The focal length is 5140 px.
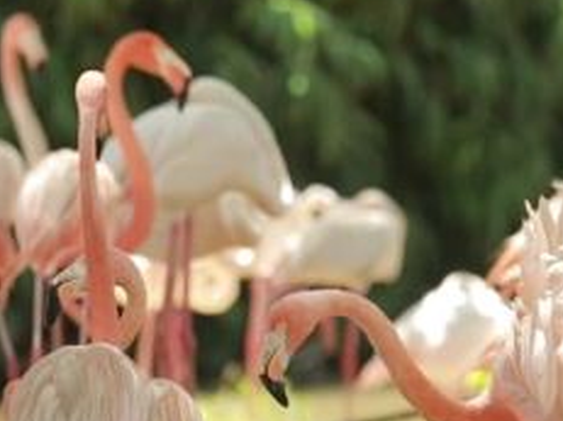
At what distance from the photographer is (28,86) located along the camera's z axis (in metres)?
21.0

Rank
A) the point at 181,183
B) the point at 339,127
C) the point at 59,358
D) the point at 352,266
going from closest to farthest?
the point at 59,358 < the point at 181,183 < the point at 352,266 < the point at 339,127

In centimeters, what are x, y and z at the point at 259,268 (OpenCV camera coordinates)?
(-7, 19, 1656)

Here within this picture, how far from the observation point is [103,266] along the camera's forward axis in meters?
8.69

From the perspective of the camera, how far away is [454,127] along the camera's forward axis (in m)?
22.2

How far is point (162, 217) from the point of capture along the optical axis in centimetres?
1347

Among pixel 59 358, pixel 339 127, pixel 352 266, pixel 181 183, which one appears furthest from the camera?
pixel 339 127

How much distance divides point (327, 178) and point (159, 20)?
3.47 ft

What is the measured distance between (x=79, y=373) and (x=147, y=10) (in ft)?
47.6

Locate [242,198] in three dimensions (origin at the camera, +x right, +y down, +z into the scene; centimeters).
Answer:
(-11, -3, 1425)

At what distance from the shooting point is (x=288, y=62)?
21.0 m

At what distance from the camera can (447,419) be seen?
28.7ft

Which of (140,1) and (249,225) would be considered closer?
(249,225)

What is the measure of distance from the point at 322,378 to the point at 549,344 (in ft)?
44.3

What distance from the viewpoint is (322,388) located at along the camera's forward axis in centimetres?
2094

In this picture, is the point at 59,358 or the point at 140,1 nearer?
the point at 59,358

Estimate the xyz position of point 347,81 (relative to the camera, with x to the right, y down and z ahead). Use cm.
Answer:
(27, -54, 2148)

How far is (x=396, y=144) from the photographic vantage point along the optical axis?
2278cm

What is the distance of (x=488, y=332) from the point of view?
1530 centimetres

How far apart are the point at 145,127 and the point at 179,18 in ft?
28.6

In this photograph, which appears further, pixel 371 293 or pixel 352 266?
pixel 371 293

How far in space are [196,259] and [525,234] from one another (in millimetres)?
6265

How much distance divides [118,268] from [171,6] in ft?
42.0
